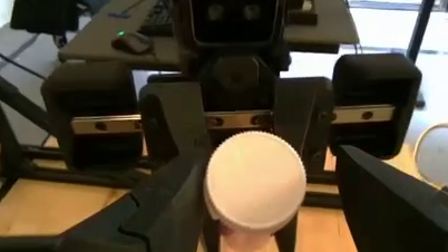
(1) How far sideways must you move the gripper to be aligned with the white cap at x=253, y=181? (in metres)
Solution: left: 0.008
(2) How far from the camera would you say the white cap at x=253, y=181 is? (in metres)
Solution: 0.094
